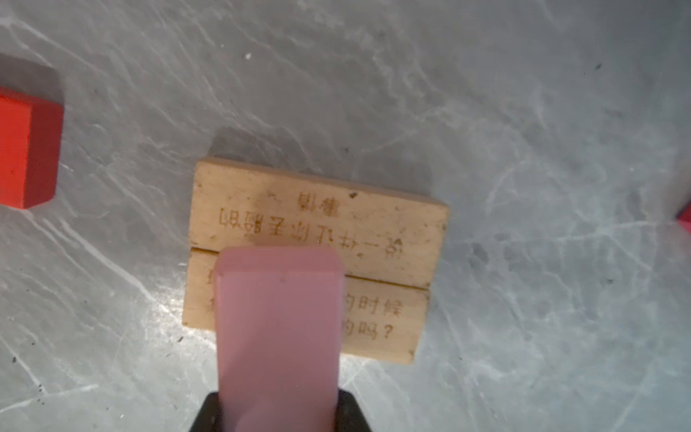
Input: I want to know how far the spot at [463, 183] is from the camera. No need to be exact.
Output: 5 inches
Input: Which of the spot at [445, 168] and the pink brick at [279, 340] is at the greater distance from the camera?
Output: the spot at [445, 168]
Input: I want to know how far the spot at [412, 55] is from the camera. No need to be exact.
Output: 4 inches
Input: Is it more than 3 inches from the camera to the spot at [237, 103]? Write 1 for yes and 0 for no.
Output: 1
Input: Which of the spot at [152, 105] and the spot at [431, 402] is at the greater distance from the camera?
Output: the spot at [431, 402]
